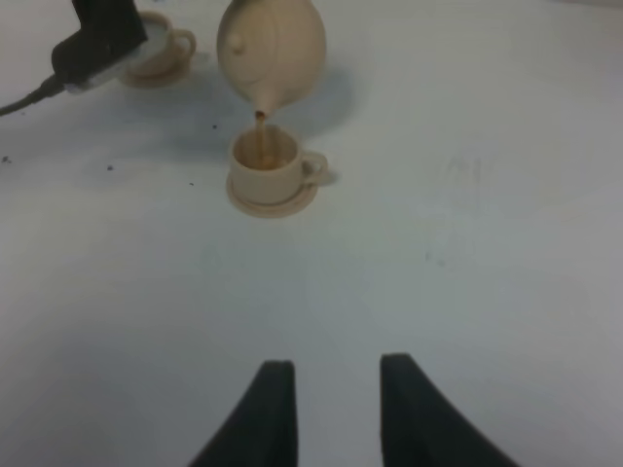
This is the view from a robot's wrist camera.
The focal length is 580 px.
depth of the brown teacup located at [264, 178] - 0.431 m
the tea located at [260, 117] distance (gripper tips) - 0.344 m
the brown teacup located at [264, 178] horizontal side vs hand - left
